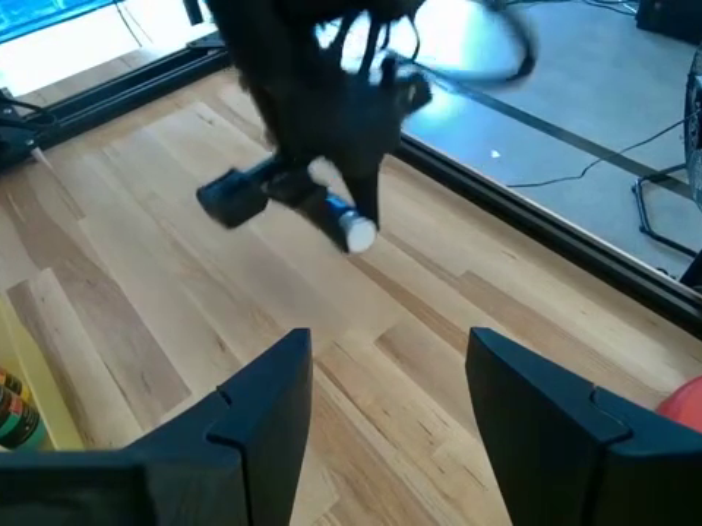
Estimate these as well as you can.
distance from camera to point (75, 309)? Around 44.0 cm
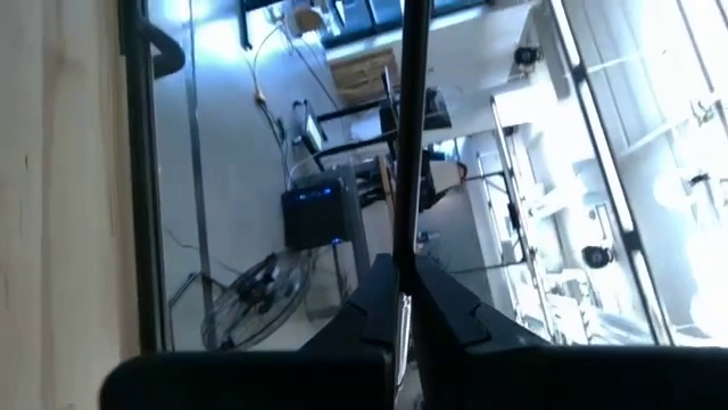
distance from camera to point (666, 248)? Around 349.2 cm
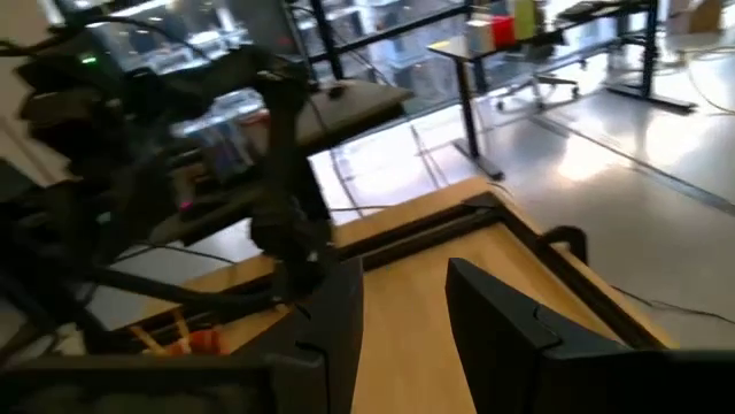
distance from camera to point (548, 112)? Around 308.1 cm
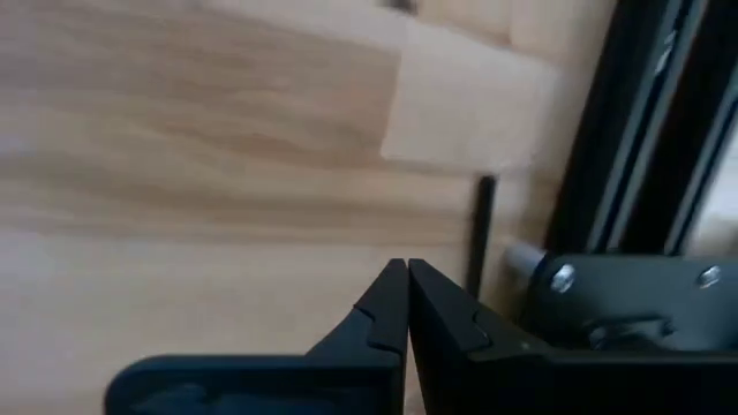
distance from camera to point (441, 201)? Around 14.5 cm
